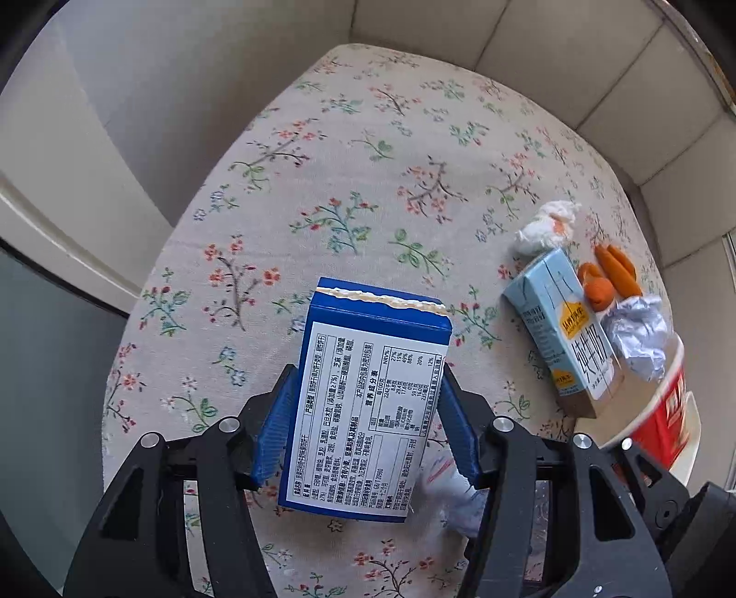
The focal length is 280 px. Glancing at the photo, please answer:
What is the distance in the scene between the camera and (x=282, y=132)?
7.68 inches

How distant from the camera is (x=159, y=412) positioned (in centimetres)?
12.8

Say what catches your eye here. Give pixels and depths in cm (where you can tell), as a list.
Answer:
- tabletop (368, 161): 19.5 cm
- pale blue milk carton (560, 331): 15.1 cm
- red paper cup (662, 422)
- white tissue wad (547, 227): 18.0 cm

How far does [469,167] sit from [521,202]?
55mm

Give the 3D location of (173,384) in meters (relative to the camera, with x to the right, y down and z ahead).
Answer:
(-0.116, 0.050, 0.135)

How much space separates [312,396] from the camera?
0.101 meters

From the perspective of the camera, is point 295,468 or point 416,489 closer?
point 295,468

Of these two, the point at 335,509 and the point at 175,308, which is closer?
the point at 335,509

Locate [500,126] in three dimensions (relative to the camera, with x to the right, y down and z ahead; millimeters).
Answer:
(139, -183, 233)

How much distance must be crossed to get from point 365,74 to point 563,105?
814mm

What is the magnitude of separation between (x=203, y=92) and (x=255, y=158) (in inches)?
9.08

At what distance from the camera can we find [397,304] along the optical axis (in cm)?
11.6

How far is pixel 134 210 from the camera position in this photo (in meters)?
0.137

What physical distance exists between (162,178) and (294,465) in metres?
0.356

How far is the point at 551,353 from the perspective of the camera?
157 millimetres

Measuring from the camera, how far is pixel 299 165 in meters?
0.187

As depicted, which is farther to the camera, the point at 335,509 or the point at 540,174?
the point at 540,174

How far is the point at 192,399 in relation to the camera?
13.5 cm
